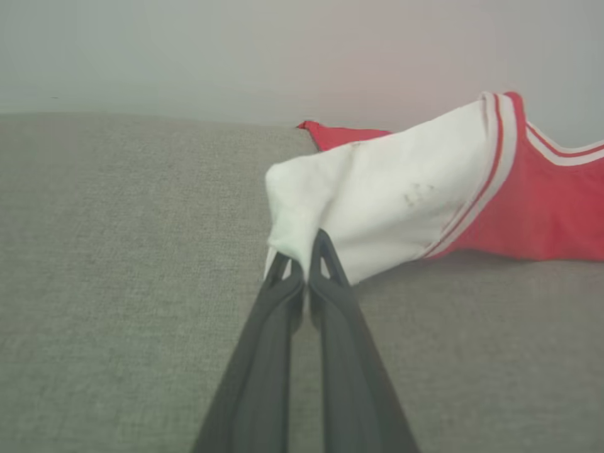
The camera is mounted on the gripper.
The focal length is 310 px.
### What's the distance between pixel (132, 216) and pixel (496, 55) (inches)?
20.7 inches

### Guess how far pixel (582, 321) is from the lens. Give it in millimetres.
188 millimetres

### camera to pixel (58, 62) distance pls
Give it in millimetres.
429 millimetres

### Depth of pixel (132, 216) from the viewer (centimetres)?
21.2 centimetres

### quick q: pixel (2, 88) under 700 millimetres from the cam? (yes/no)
Yes

